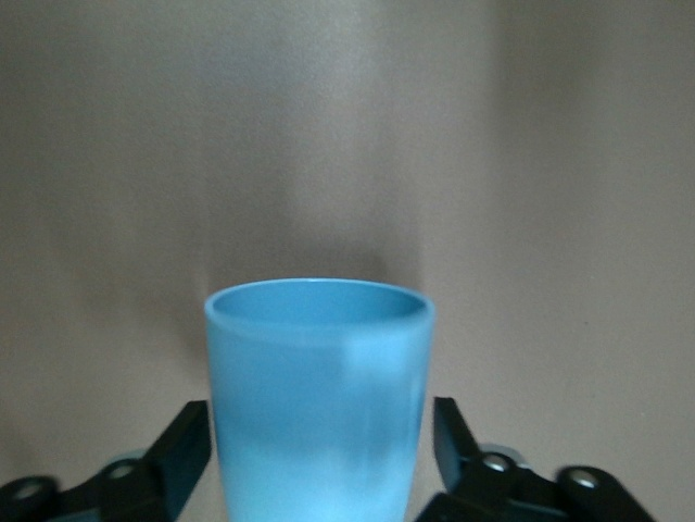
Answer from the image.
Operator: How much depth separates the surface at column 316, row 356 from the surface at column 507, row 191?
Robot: 9.9 centimetres behind.
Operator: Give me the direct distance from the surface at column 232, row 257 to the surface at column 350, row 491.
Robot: Close to 11.8 centimetres.
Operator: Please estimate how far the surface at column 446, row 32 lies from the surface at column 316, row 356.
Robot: Estimated: 17.6 centimetres.
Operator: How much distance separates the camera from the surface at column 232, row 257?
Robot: I'd say 20.1 centimetres.
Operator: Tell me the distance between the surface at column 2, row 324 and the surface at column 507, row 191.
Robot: Just about 25.0 centimetres.
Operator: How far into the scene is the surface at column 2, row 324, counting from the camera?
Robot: Somewhere near 19.1 centimetres.
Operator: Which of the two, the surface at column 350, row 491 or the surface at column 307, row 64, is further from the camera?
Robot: That would be the surface at column 307, row 64.
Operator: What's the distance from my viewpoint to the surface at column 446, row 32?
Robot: It's roughly 20.6 centimetres from the lens.
